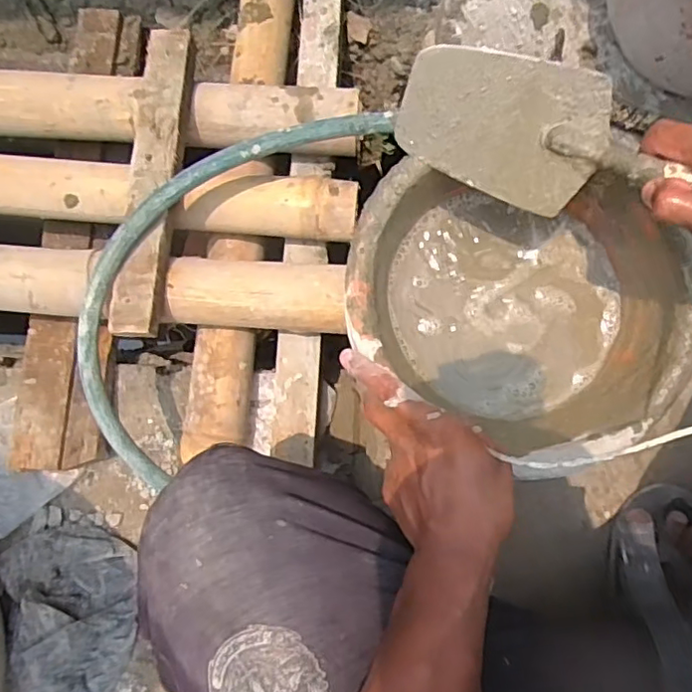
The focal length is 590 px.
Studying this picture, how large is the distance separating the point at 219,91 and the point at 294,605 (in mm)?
522

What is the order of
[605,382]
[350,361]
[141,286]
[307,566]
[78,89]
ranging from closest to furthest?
[307,566], [350,361], [605,382], [141,286], [78,89]

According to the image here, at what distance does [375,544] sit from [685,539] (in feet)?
1.223

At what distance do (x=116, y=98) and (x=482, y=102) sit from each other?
1.382ft

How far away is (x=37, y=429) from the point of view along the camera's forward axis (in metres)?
0.670

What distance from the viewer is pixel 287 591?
1.171 ft

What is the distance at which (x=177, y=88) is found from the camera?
0.602m

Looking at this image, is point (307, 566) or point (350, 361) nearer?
point (307, 566)

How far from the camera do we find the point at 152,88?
1.978 feet

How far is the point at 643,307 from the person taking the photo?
474mm

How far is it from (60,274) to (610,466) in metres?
0.596

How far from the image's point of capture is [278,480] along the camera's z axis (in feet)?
1.287

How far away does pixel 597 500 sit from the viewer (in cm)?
60.4

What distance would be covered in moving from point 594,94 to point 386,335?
0.217 metres

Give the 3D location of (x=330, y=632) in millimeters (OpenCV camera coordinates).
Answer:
(-9, 171, 352)

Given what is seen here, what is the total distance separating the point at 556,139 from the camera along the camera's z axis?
39.5 cm

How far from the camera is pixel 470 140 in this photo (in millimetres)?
416

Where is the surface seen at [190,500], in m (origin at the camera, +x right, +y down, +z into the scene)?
(-0.100, 0.100, 0.380)

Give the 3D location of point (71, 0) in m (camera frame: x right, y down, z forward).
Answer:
(-0.384, -0.482, 0.823)

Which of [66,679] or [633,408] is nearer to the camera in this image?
[633,408]

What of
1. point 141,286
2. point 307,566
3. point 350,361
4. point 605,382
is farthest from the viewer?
point 141,286

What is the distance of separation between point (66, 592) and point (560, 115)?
0.693m
